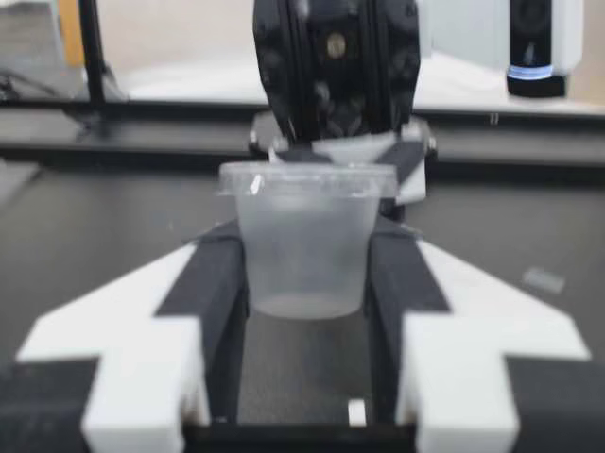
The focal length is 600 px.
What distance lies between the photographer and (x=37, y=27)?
505.9cm

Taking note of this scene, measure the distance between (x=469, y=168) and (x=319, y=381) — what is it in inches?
13.72

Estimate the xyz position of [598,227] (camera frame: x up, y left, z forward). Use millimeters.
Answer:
(7, -272, 546)

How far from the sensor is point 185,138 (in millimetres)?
733

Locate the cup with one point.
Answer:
(304, 241)

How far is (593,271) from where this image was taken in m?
0.477

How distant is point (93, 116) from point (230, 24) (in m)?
0.228

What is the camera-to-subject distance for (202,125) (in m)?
0.779

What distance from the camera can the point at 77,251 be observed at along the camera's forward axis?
481 mm

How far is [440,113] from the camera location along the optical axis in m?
0.775

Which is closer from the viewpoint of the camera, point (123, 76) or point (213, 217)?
point (213, 217)

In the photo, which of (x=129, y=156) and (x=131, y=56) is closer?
(x=129, y=156)

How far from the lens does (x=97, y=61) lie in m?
0.775

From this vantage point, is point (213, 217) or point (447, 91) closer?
point (213, 217)

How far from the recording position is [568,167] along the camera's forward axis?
2.049 feet

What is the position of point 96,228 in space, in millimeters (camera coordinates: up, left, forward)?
(5, 174, 517)

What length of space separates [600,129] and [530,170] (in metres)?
0.209

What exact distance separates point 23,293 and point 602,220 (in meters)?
0.500
